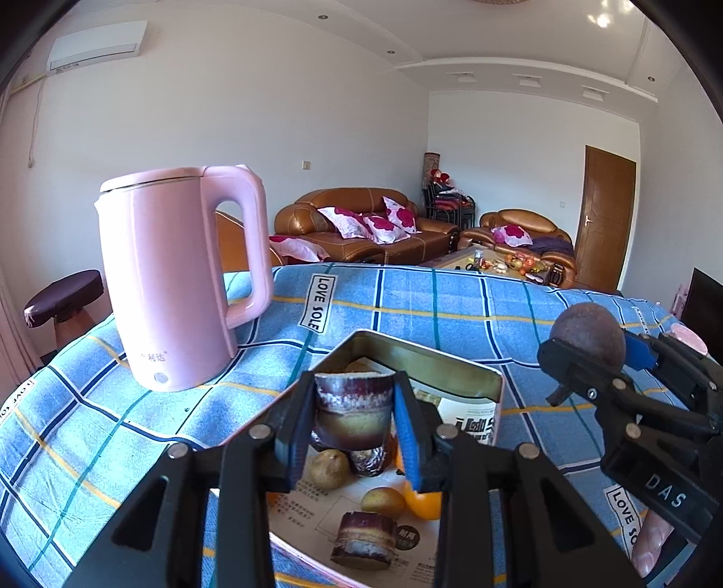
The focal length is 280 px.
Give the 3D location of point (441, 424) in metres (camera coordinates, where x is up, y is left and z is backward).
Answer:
(-0.038, -0.029, -0.084)

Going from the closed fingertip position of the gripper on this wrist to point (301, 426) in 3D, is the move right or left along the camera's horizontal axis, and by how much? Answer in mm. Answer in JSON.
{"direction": "left", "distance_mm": 17}

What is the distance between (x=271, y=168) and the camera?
216.3 centimetres

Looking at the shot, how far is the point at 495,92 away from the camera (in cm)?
283.6

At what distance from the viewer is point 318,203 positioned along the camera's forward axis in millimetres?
2385

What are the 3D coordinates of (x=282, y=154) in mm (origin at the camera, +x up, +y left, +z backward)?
(1414, 651, -2191)

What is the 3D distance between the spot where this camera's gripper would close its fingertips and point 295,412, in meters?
0.05

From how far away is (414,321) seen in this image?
0.35 metres

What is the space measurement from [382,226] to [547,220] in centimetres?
244.2

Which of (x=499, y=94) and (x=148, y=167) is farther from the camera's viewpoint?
(x=499, y=94)

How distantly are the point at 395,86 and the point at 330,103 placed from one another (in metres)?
1.38

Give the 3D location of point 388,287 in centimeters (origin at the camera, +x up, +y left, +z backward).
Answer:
(3.0, -4.8, -37.7)

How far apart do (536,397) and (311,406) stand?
25.7 cm

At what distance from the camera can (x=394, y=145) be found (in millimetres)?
3271

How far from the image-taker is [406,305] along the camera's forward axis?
0.36m

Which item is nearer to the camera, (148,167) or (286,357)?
(286,357)

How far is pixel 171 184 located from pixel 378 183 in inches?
136.53

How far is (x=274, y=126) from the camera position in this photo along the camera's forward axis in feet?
6.57

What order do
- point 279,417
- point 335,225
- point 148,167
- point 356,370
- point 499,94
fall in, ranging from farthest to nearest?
1. point 499,94
2. point 335,225
3. point 148,167
4. point 356,370
5. point 279,417

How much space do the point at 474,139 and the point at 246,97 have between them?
3331 millimetres

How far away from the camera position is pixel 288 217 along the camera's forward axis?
2261 millimetres

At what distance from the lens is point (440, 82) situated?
120.78 inches

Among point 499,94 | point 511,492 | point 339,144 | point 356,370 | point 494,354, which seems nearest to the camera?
point 511,492

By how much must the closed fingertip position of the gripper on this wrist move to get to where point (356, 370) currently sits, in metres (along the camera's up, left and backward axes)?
(-0.026, -0.003, -0.143)

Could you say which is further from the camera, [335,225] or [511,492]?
[335,225]

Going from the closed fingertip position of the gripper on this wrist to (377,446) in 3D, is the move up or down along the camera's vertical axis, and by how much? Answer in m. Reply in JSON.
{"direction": "down", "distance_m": 0.022}

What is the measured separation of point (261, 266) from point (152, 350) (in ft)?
0.46
